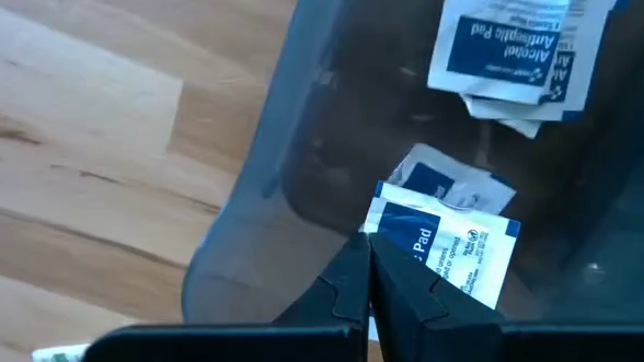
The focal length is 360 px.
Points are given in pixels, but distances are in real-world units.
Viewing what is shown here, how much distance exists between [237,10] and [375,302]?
124 millimetres

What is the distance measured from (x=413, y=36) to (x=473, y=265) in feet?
0.303

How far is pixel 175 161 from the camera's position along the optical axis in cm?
16.7

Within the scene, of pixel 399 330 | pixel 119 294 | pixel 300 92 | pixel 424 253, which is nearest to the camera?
pixel 399 330

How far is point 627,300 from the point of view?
169 mm

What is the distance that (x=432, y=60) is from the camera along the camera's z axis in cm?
13.1

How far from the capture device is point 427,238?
0.127m

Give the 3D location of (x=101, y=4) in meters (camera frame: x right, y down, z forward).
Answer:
(-0.088, -0.071, 0.147)

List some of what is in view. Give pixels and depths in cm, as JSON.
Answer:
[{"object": "grey bin", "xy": [265, 152], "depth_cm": 16.2}, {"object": "white square packet", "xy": [447, 250], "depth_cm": 12.7}]

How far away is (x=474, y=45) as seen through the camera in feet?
0.420

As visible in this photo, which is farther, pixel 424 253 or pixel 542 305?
pixel 542 305

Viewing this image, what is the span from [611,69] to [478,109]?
60mm

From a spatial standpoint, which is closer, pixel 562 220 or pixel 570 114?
pixel 570 114

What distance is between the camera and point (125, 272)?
0.621ft

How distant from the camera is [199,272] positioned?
0.186 metres

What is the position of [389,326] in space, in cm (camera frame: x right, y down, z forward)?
(1.5, 3.2, 7.7)

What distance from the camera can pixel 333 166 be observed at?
162 millimetres

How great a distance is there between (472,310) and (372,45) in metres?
0.114
